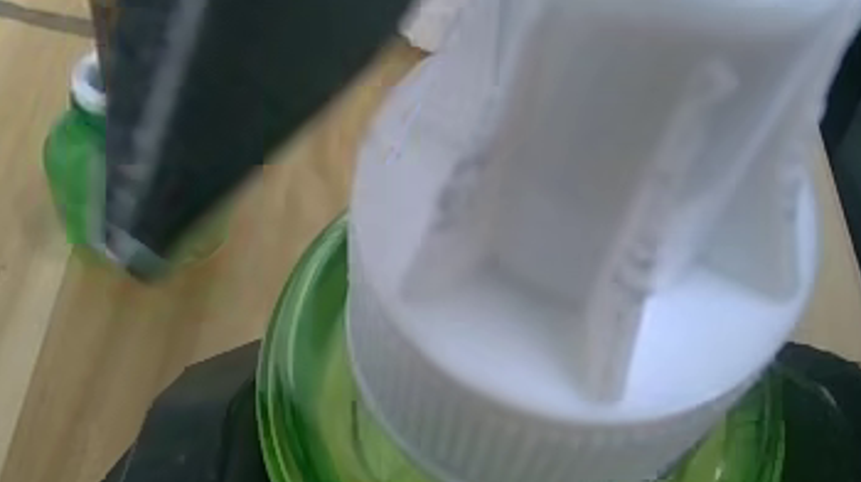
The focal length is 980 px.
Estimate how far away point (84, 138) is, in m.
0.263
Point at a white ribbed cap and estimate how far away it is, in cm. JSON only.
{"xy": [581, 210], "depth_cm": 5.2}
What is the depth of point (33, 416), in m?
0.240
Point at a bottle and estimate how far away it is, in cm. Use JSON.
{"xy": [72, 148], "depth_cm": 26.3}
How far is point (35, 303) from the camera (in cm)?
25.9
